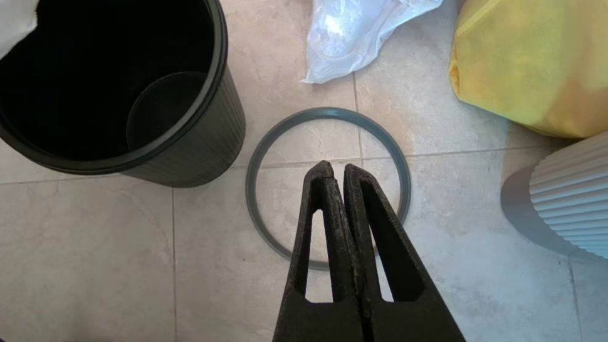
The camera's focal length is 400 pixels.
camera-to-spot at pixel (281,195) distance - 640 mm
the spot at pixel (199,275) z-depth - 614 mm
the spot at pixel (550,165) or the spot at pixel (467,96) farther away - the spot at pixel (467,96)
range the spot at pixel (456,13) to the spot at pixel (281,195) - 431 mm
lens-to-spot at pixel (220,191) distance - 640 mm
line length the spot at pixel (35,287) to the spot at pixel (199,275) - 256 mm
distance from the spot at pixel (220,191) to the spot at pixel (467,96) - 414 mm
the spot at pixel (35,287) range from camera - 615 mm
